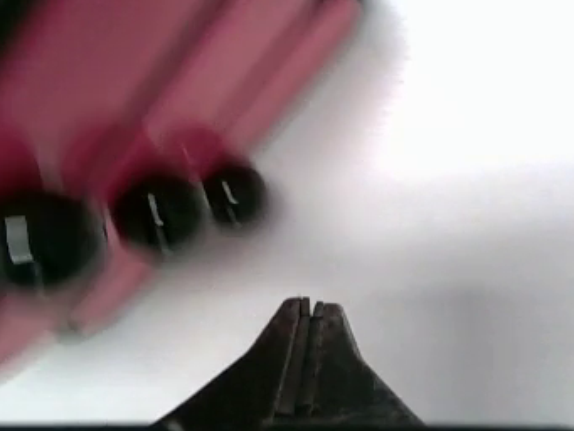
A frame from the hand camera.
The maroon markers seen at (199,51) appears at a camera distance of 17.5 centimetres.
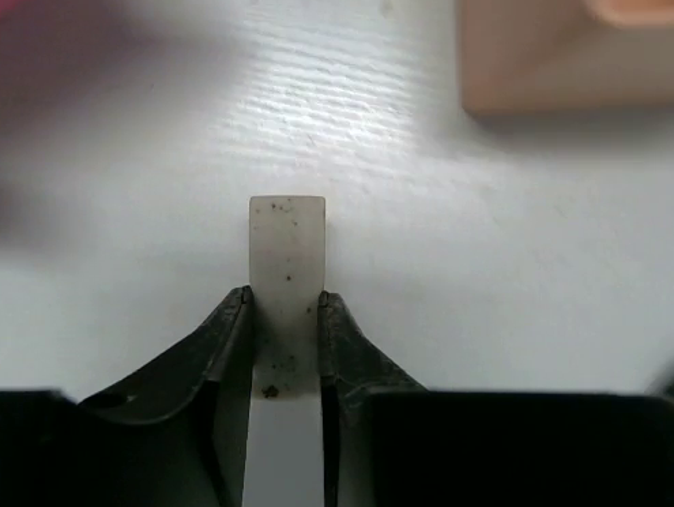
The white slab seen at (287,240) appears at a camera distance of 15.1 centimetres.
